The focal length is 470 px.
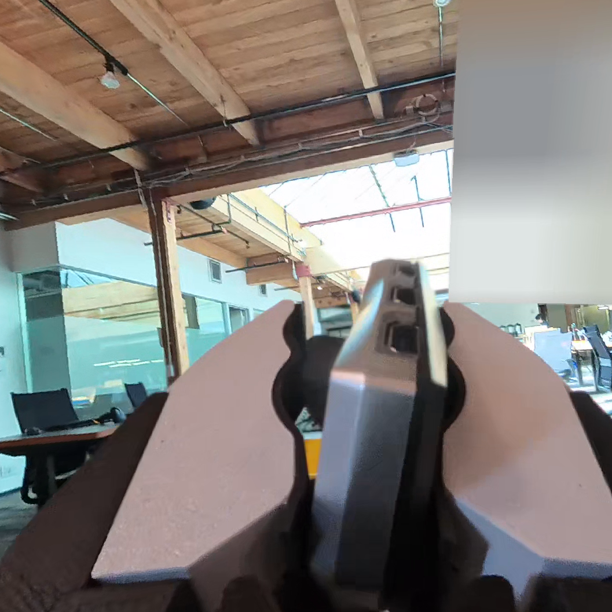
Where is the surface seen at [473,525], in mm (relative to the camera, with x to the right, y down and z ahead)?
(25, 32, 62)

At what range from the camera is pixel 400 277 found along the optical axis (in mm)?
100

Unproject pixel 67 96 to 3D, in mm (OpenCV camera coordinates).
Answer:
(-1866, -1673, 4294)

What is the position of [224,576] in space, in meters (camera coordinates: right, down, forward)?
(-0.010, 0.037, 0.064)

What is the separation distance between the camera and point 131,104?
15.111 feet

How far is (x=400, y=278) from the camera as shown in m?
0.100

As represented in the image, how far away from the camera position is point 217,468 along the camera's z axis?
0.078 metres

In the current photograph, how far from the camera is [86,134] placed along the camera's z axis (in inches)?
176.65

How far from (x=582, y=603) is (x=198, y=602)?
0.050 metres

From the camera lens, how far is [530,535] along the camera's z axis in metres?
0.059

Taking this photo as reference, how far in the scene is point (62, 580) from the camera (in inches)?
2.51

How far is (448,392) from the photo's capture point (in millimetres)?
97

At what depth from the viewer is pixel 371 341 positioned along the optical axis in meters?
0.079
